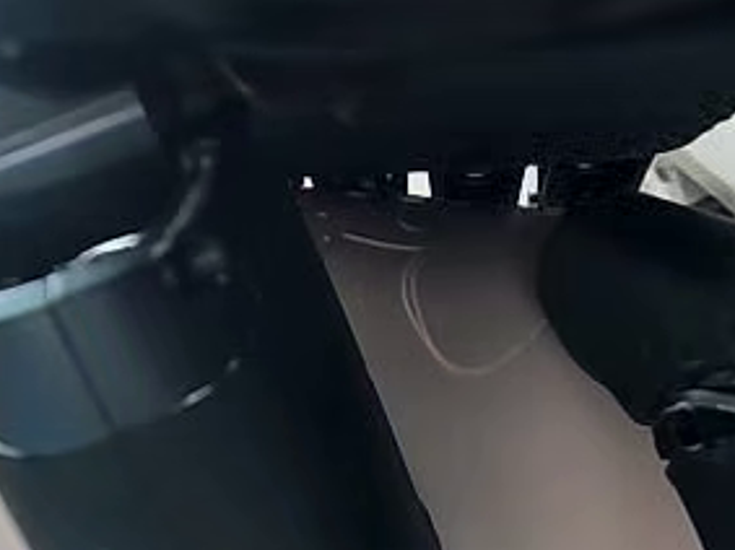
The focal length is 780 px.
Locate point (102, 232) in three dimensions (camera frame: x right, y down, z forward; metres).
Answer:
(-0.020, -0.003, 0.060)

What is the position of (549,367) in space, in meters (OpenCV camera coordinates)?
(0.024, 0.012, 0.102)

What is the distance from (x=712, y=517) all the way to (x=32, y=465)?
2.65 inches

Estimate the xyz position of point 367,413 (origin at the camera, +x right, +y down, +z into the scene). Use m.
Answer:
(0.000, 0.013, 0.070)

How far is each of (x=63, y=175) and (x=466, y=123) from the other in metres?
0.03

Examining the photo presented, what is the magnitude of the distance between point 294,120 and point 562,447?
0.06 m

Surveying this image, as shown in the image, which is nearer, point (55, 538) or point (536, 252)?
point (55, 538)

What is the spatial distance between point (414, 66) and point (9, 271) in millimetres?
34

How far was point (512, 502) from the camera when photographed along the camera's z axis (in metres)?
0.10

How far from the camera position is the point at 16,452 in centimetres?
5.9

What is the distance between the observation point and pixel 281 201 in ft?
0.21

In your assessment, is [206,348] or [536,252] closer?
[206,348]

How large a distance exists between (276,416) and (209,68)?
26 millimetres

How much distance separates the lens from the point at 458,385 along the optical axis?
0.10 meters

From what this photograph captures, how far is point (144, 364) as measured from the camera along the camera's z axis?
0.06 meters

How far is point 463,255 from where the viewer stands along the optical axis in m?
0.10

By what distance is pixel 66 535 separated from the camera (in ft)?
0.20

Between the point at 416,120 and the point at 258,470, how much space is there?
0.03 metres

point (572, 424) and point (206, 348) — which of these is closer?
point (206, 348)

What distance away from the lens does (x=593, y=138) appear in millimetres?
69

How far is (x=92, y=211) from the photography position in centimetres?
5.8
